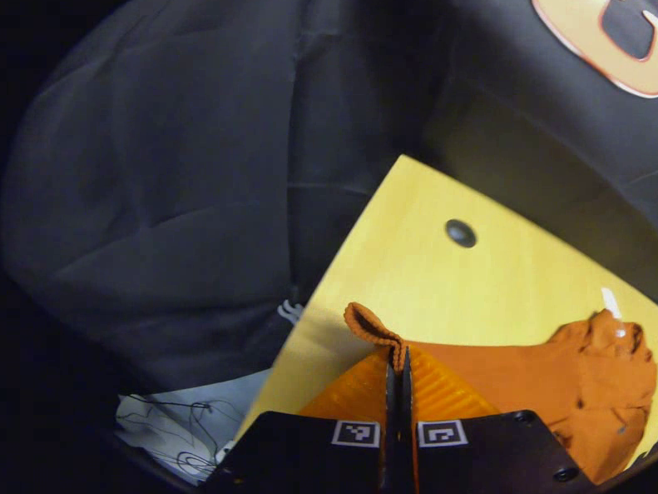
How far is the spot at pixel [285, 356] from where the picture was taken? Close to 0.199 m.
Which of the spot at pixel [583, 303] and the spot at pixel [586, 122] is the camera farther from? I think the spot at pixel [583, 303].
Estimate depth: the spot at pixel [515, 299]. It's roughly 0.271 m from the lens.
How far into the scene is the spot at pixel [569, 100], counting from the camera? I'd say 0.193 m.
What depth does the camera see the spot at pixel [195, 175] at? About 0.350 m from the camera.
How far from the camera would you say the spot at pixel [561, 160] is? About 0.275 m from the camera.
